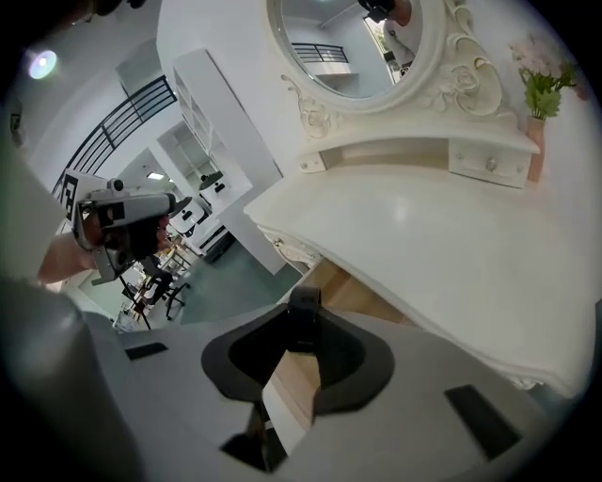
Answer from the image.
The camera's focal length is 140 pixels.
(1) So how far away from us is the point at [229, 284] in this picture? (Unit: cm)
Solution: 153.3 cm.
(2) depth from camera for the small black makeup tube near [304, 304]
(Unit: cm)
Solution: 9.5 cm.
(3) From the camera, how far is the point at [239, 286]? (Unit: cm)
Solution: 144.2 cm.
(4) Are the camera and the point at [387, 196] less than 60 cm apart? Return a boolean.
Solution: True
(5) How far back from the lens is the point at [365, 128]? (Unit: cm)
Solution: 35.7 cm.
